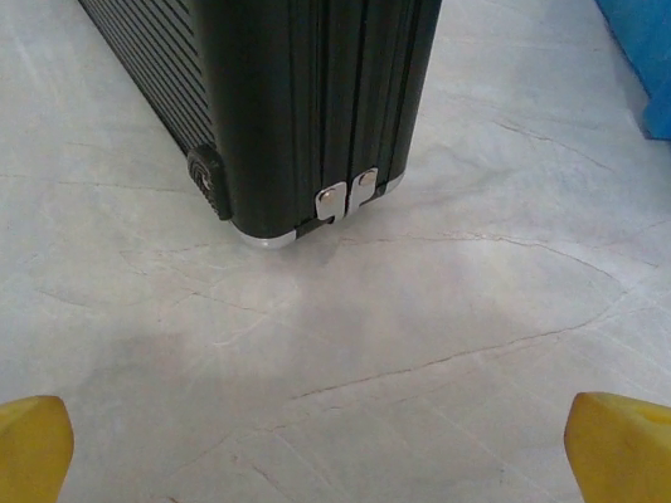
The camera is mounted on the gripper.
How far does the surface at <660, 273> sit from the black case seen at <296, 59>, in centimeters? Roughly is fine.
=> 15 centimeters.
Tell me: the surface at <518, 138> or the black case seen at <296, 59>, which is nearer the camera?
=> The black case seen at <296, 59>.
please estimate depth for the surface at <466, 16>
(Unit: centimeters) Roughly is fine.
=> 27 centimeters.
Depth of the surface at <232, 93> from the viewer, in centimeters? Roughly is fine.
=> 11 centimeters.
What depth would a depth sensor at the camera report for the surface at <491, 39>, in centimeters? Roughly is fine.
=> 26 centimeters.
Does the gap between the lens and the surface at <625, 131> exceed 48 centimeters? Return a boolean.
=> False
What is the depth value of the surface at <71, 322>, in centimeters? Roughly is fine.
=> 15 centimeters.
